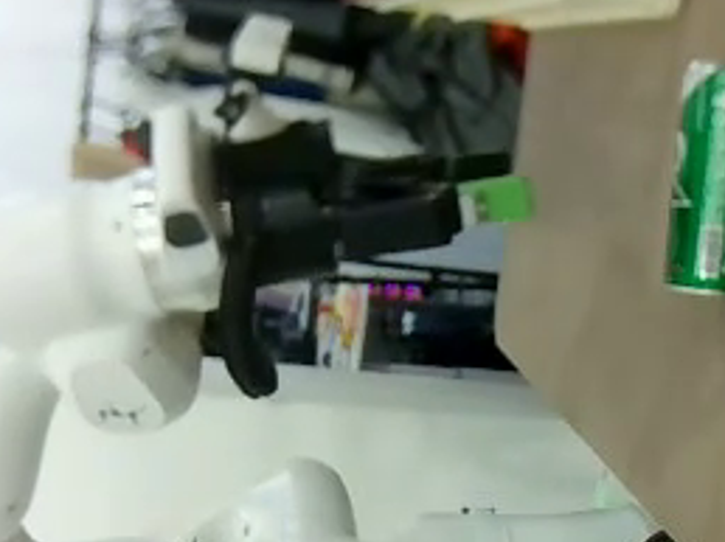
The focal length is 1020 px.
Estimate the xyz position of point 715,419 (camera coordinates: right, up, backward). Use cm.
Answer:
(21.7, -9.4, -61.5)

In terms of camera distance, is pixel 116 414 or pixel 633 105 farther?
pixel 633 105

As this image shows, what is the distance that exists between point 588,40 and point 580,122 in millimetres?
74

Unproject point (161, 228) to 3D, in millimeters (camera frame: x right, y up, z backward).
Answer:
(-107, 22, -548)

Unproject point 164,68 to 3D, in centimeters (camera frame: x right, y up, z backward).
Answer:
(-33.9, 34.0, -172.3)

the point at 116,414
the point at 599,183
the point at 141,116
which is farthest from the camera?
the point at 141,116

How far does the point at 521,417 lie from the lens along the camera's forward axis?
192.2 cm

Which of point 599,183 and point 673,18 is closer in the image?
point 673,18

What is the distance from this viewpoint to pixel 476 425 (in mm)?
1894

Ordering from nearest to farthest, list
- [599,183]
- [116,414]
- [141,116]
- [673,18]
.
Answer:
[116,414] → [673,18] → [599,183] → [141,116]

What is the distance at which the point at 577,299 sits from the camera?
0.873m

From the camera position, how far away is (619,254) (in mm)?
795

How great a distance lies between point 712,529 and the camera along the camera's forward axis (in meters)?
0.599

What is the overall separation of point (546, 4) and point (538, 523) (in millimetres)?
502

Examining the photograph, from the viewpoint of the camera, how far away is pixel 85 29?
206.0 cm

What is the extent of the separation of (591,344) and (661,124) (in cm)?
19.8

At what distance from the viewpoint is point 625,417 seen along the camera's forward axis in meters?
0.752

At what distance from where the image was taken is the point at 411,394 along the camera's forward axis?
6.341ft

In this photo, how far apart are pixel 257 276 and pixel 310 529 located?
39.7 centimetres

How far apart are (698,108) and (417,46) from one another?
1.125 m

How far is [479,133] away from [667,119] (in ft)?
2.840

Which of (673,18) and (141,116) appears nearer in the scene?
(673,18)

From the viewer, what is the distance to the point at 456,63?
158.8cm
